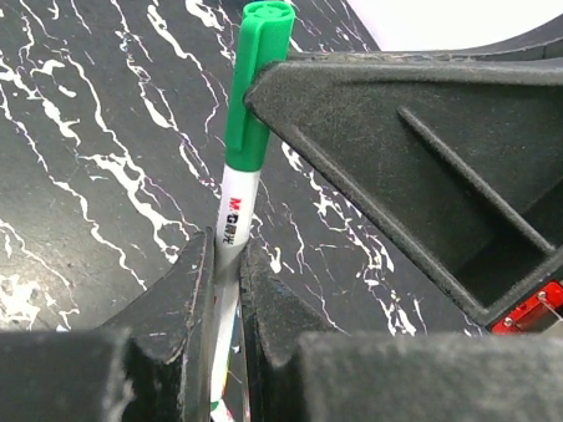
Can you tell if pixel 449,105 is more than 7 cm away from the camera?
1) No 2) Yes
2
Quick sanity check: pixel 96,67 more than 80 cm out from the camera?
1) No 2) Yes
1
Estimate how far pixel 96,45 lies from pixel 218,193 in the physical scene.
1) 27.0 cm 2) 7.0 cm 3) 13.8 cm 4) 53.0 cm
3
